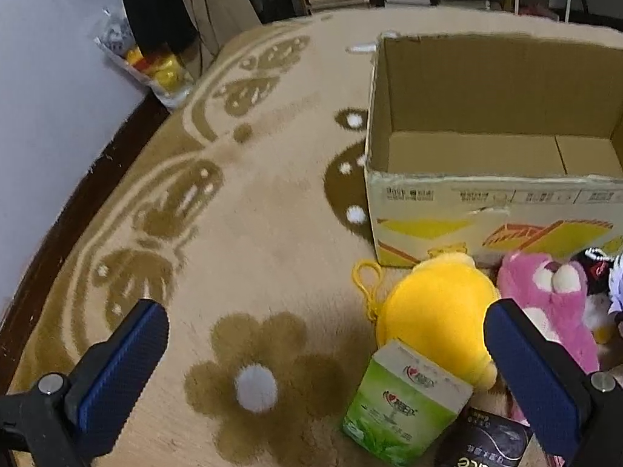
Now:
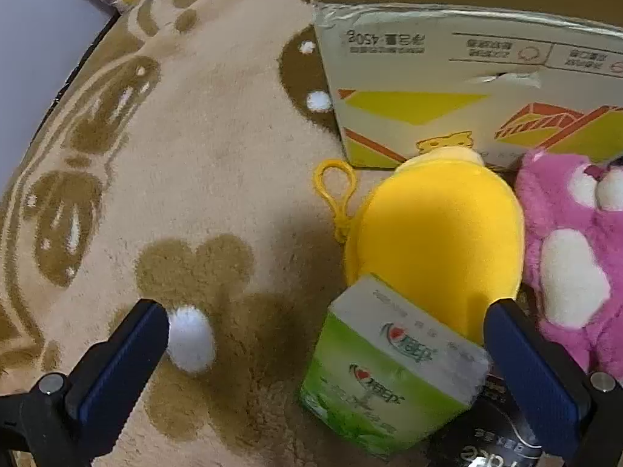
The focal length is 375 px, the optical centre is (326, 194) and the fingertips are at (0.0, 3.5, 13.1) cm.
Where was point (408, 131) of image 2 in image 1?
[422, 243]
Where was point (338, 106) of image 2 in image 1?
[375, 227]
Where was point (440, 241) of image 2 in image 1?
[443, 316]
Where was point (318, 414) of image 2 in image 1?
[356, 437]
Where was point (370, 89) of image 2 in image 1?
[398, 219]
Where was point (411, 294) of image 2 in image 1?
[422, 350]
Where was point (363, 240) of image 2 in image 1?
[389, 317]
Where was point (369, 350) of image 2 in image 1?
[396, 380]
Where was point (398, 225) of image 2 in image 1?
[414, 306]
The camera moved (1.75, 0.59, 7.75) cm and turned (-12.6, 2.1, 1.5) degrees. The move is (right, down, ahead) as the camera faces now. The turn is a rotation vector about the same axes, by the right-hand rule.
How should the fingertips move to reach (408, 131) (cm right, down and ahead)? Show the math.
Match in image 1: (422, 243)
Lens distortion: too large to triangulate
Depth by eye ≈ 16.4 cm
Right of the camera = (x - centre x) × depth / focal length = (408 - 326) × 16.4 / 375 = 3.6 cm
Down from the camera = (y - centre y) × depth / focal length = (131 - 194) × 16.4 / 375 = -2.8 cm
Offset = (right, down, depth) - fingertips = (3.6, -2.8, 16.4) - (0.0, 3.5, 13.1) = (3.6, -6.3, 3.3) cm
Would closing now pinch that exact spot? no
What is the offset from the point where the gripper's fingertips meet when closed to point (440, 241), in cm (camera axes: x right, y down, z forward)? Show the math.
Match in image 1: (443, 316)
Lens distortion: too large to triangulate
Depth by eye ≈ 14.2 cm
Right of the camera ≈ 4.5 cm
Down from the camera ≈ 1.9 cm
Offset = (right, down, depth) - fingertips = (4.5, 1.9, 14.2) - (0.0, 3.5, 13.1) = (4.5, -1.6, 1.1) cm
Would closing now pinch that exact spot? maybe
